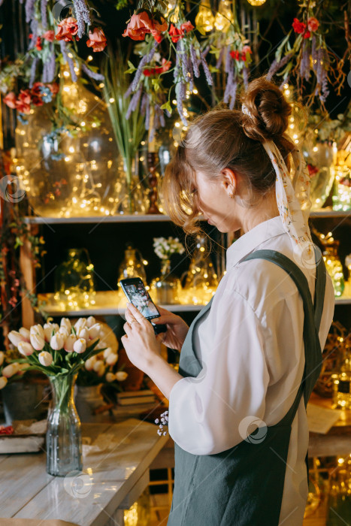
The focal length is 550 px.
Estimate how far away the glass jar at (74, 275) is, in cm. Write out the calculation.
Endpoints: (74, 248), (74, 310)
True size ≈ 25.5 cm
Apparent size = 310 − 248 = 62 px
Depth = focal length × true size / apparent size = 550 × 25.5 / 62 = 226.2 cm
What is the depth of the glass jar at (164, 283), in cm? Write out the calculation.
Endpoints: (164, 259), (164, 305)
True size ≈ 19.1 cm
Apparent size = 305 − 259 = 46 px
Depth = focal length × true size / apparent size = 550 × 19.1 / 46 = 228.4 cm
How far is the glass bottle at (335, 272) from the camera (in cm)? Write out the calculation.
Endpoints: (328, 243), (337, 297)
True size ≈ 23.1 cm
Apparent size = √((337 − 328)² + (297 − 243)²) = 55 px
Depth = focal length × true size / apparent size = 550 × 23.1 / 55 = 231.0 cm
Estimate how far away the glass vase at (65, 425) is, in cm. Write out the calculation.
Endpoints: (64, 375), (64, 476)
True size ≈ 30.3 cm
Apparent size = 476 − 375 = 101 px
Depth = focal length × true size / apparent size = 550 × 30.3 / 101 = 165.0 cm
